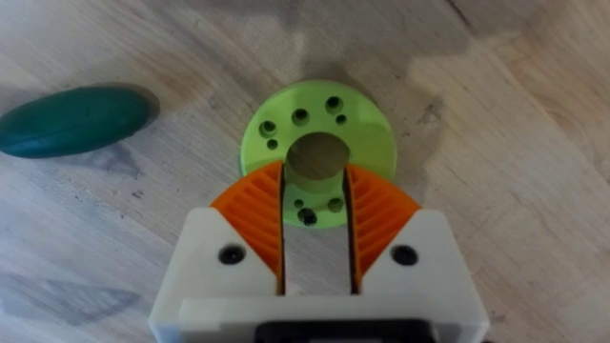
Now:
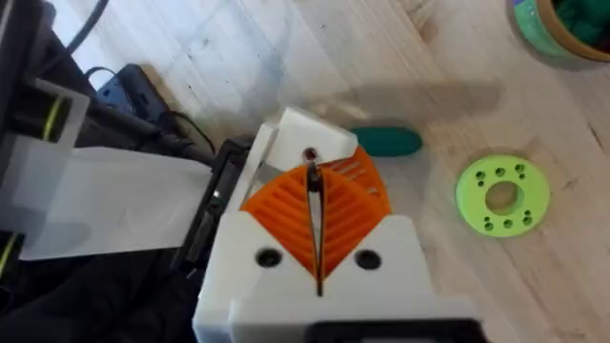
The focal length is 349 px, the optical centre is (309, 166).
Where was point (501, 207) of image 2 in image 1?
[332, 177]
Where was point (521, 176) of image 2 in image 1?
[340, 119]
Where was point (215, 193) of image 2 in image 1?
out of view
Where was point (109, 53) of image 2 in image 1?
out of view
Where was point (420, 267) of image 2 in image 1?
on the gripper
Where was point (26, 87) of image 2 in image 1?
moved
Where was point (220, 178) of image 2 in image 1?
out of view
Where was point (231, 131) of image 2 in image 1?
out of view
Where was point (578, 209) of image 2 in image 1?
[454, 146]
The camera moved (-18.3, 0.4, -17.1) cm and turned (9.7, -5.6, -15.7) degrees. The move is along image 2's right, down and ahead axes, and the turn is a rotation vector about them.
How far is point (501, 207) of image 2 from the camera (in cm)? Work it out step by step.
In image 1: (332, 177)
Lens distortion: small
With the camera's turn undone = (332, 177) rotated by (-9.7, 5.6, 15.7) degrees = (355, 248)
Disparity in x = 355 - 501 = -146 px
Pixels from centre = 355 - 309 = 46 px
Depth = (focal length * move right - pixels from centre * move ahead) / disparity = (349 * (-18.3) - 46 * (-17.1)) / (-146) = (-6386.7 - (-786.6)) / (-146) = -5600.1 / (-146) = 38.4 cm
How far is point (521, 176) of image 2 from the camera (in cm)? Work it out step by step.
In image 1: (340, 119)
Lens distortion: small
With the camera's turn undone = (340, 119) rotated by (-9.7, 5.6, 15.7) degrees = (378, 192)
Disparity in x = 378 - 521 = -143 px
Pixels from centre = 378 - 309 = 69 px
Depth = (focal length * move right - pixels from centre * move ahead) / disparity = (349 * (-18.3) - 69 * (-17.1)) / (-143) = (-6386.7 - (-1179.9)) / (-143) = -5206.8 / (-143) = 36.4 cm
